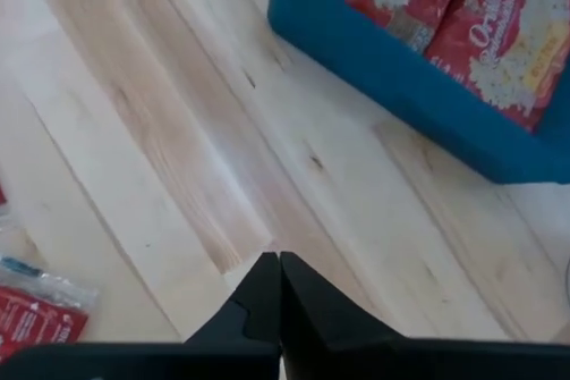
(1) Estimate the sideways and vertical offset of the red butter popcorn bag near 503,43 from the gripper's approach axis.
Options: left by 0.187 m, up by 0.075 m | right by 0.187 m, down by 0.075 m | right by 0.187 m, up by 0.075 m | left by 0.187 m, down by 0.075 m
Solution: right by 0.187 m, up by 0.075 m
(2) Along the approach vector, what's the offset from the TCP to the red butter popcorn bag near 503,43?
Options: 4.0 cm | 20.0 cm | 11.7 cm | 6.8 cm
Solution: 20.0 cm
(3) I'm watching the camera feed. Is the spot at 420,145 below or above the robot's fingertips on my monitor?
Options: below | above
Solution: above
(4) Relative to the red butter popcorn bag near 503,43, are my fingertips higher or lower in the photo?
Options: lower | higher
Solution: lower
